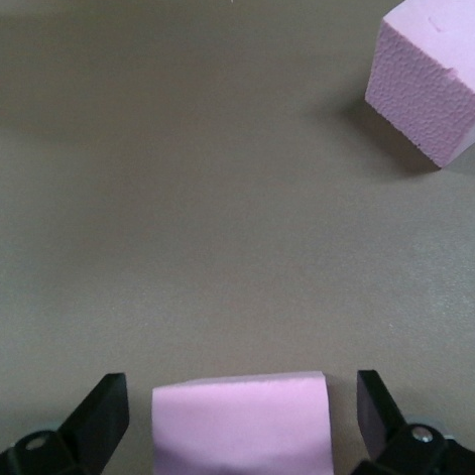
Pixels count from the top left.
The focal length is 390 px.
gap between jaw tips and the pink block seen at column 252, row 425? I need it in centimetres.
The pink block seen at column 252, row 425 lies roughly 4.0 cm from the fingertips.
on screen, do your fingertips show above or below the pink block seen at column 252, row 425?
In the picture, the fingertips are above the pink block seen at column 252, row 425.
